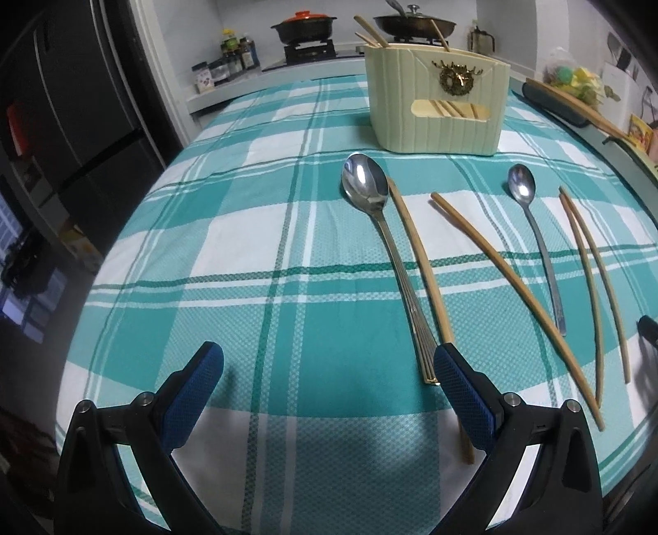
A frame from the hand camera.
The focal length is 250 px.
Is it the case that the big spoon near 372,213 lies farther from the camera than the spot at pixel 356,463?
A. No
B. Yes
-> B
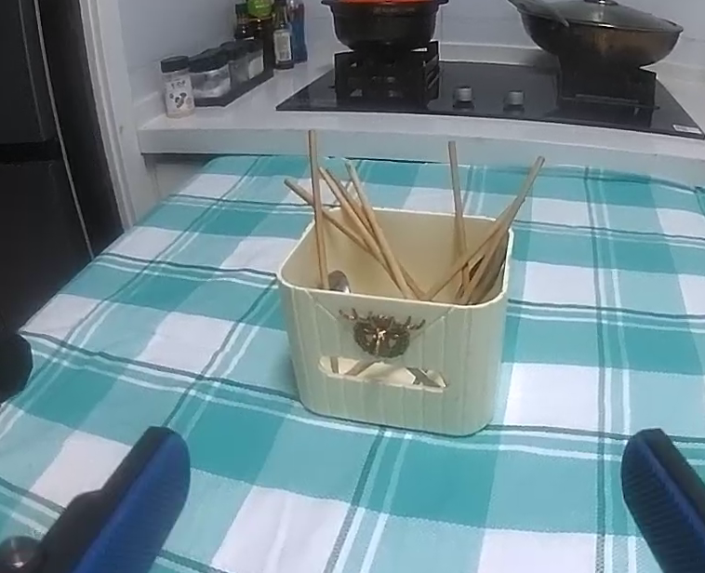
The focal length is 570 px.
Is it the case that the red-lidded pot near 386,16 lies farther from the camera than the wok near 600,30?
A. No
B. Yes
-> B
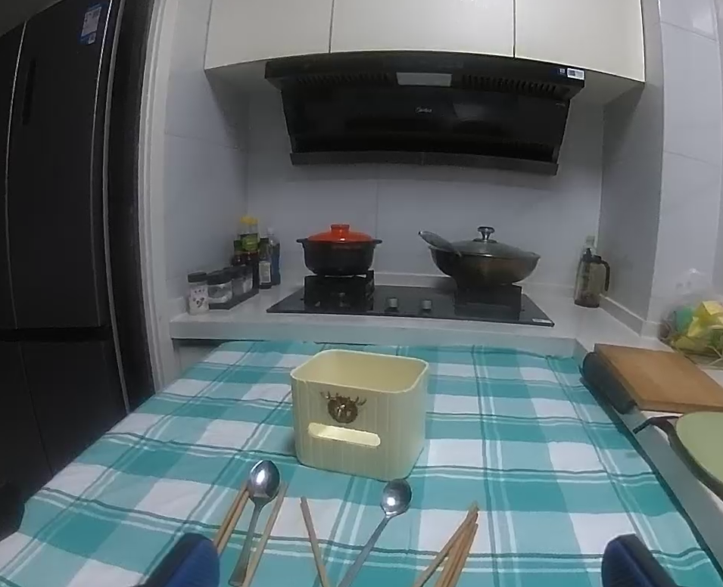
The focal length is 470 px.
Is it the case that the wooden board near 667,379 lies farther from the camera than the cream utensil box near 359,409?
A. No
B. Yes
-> B
